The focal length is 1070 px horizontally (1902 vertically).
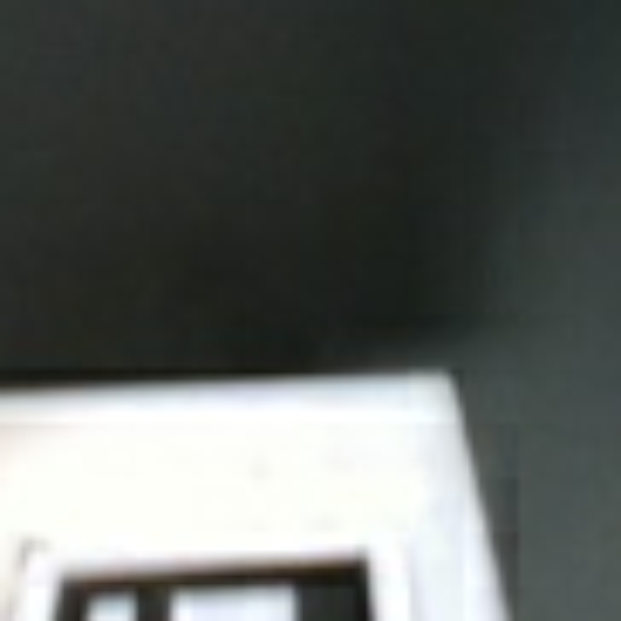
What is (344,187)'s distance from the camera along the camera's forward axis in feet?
0.337

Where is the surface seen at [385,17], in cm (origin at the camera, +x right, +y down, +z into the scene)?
(0.7, -1.5, 10.0)

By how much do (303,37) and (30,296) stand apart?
30mm

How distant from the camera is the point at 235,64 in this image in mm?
100

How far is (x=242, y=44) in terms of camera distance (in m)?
0.100

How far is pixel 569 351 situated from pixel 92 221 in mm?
47

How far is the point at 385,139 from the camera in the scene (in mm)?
102

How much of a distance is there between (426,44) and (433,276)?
1.3 cm

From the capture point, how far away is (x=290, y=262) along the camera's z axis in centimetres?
10.4

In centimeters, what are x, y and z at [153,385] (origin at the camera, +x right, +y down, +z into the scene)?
(-1.5, 0.4, 10.6)

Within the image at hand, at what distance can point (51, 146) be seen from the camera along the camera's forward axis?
0.331 ft

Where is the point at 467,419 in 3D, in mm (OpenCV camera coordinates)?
(16, 6, 108)

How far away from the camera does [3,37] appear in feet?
0.324

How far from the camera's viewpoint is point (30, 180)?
102 mm

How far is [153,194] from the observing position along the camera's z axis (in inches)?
4.03
